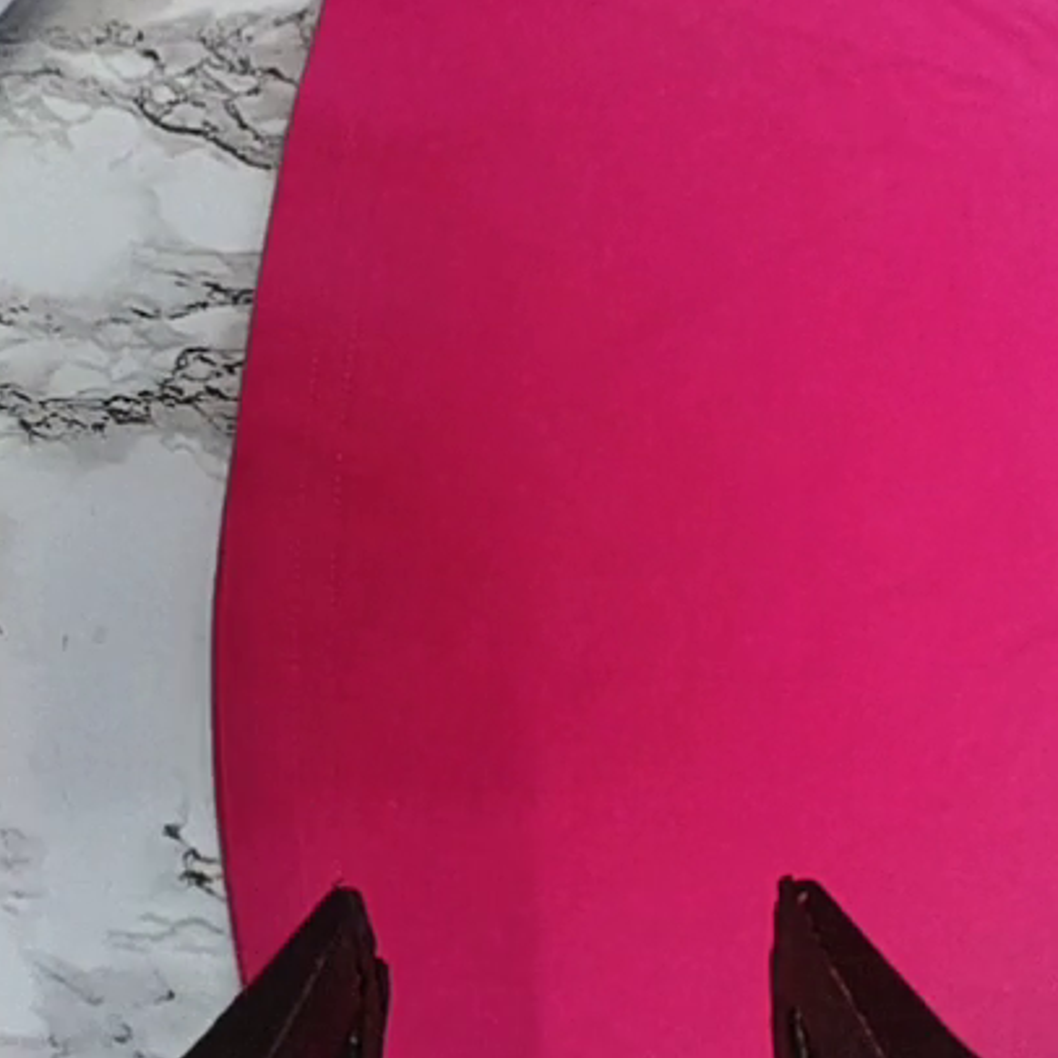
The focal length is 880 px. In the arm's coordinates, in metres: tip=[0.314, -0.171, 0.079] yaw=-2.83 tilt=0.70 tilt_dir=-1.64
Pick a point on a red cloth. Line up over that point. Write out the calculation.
Red cloth: pixel (814, 394)
Going straight down, the gripper lands at: (465, 818)
Gap right in the image ≈ 0.084 m
Gap up in the image ≈ 0.092 m
Image right, in the arm's axes = (cos(yaw), sin(yaw)) = (cos(-2.83), sin(-2.83)) = (-0.952, -0.307)
Image up, in the arm's axes = (-sin(yaw), cos(yaw)) = (0.307, -0.952)
Move = gap right × image right + gap up × image up = 0.084 × (-0.952, -0.307) + 0.092 × (0.307, -0.952) = (-0.052, -0.113) m
Goal = tip + move = (0.314, -0.171) + (-0.052, -0.113) = (0.262, -0.284) m
Length of the move = √((-0.052)² + (-0.113)²) = 0.124 m
Already lined up (within 0.02 m)? 0.124 ≥ 0.02, so no
